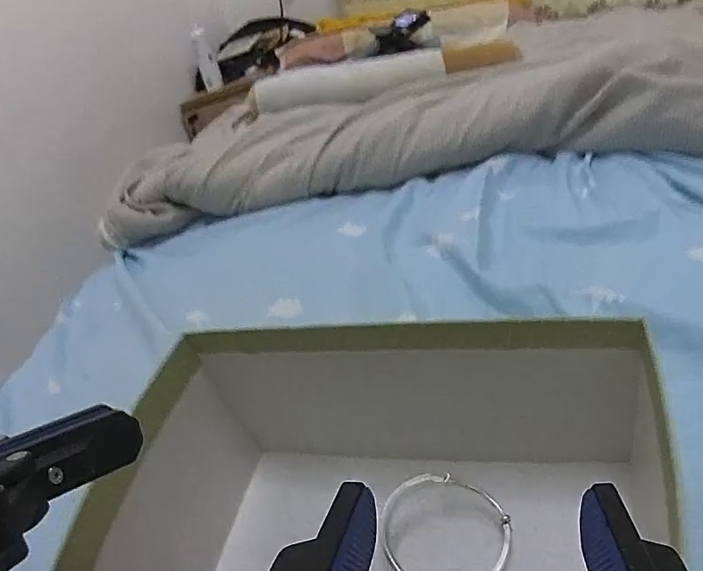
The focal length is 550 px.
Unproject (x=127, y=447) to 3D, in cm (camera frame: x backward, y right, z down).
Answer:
(-17.3, -7.9, 5.2)

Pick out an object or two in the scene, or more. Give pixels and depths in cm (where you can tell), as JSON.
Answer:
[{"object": "green box", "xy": [416, 331], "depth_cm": 25.1}, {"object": "silver bangle", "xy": [506, 546]}]

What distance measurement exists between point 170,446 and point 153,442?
13 mm

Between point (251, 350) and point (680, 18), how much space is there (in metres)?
1.093

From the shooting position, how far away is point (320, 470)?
33.4 cm

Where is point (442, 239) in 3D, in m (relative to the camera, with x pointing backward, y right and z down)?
(-0.495, 0.082, -0.042)

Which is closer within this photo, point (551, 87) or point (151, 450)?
point (151, 450)

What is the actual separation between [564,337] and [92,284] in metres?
0.692

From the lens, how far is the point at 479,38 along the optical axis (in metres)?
1.188

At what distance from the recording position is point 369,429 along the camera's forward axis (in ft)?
1.009

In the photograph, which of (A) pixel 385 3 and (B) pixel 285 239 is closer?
(B) pixel 285 239

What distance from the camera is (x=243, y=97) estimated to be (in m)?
1.562

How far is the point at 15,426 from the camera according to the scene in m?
0.506

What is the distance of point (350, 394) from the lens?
29.2 centimetres

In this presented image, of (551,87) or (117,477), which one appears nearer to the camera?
(117,477)

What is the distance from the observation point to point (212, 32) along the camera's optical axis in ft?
5.759

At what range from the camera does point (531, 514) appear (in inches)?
10.33

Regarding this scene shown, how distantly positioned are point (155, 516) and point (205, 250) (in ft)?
1.468
